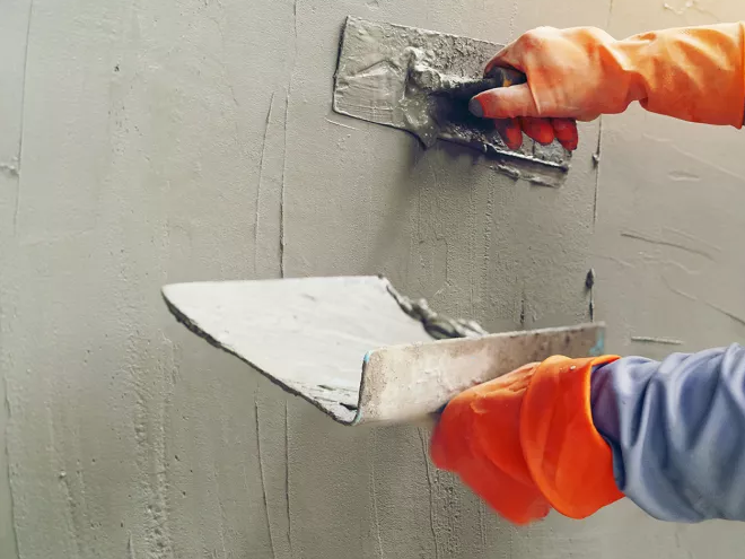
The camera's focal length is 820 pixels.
(1) What is the true 3D distance from the orange glove cuff at pixel x=567, y=438 to the orange rubber glove at pixel x=616, y=79? A rough figure will do.
Solution: ~36 centimetres
(2) Compared with the plastering trowel at pixel x=362, y=344, is the orange glove cuff at pixel x=567, y=438 closer to the camera?
Solution: yes
(3) Find the depth of the orange rubber glove at pixel x=616, y=79. A rough figure will do.
Solution: It's 78 centimetres away.
